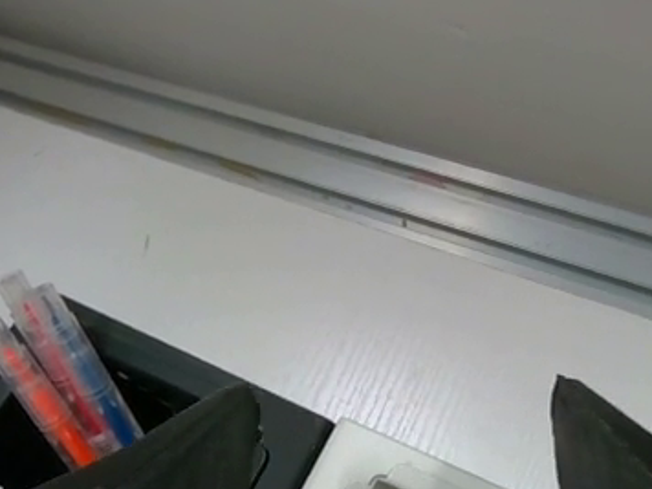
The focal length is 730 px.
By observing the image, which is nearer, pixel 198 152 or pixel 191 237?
pixel 191 237

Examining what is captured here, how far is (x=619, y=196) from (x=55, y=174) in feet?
1.05

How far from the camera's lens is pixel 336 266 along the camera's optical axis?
0.37 metres

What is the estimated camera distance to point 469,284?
0.35m

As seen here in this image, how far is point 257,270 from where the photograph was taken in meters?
0.38

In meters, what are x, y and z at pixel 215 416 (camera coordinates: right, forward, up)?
(-0.019, 0.125, -0.029)

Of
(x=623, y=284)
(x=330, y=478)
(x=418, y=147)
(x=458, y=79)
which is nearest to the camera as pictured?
(x=330, y=478)

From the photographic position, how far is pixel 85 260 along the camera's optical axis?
40.9cm

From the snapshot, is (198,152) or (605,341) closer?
(605,341)

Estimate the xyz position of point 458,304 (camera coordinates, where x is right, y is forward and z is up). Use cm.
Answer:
(6.4, 34.4, -2.9)

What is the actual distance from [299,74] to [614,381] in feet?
0.83

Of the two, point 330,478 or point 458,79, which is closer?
point 330,478

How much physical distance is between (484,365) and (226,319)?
13.1cm

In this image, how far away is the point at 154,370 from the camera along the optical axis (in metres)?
0.21

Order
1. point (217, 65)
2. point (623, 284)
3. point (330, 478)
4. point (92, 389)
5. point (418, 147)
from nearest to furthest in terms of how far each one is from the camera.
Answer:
point (330, 478), point (92, 389), point (623, 284), point (418, 147), point (217, 65)

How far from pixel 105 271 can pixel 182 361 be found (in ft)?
0.68

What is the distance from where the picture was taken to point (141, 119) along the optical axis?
1.573ft

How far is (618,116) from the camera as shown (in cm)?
34.7

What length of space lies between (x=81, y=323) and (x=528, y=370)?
191mm

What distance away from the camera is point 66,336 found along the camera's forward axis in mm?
213

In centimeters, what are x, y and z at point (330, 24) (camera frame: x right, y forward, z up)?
(0.4, 40.6, 11.8)

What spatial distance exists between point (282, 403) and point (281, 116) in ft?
0.95

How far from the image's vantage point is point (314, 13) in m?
0.41
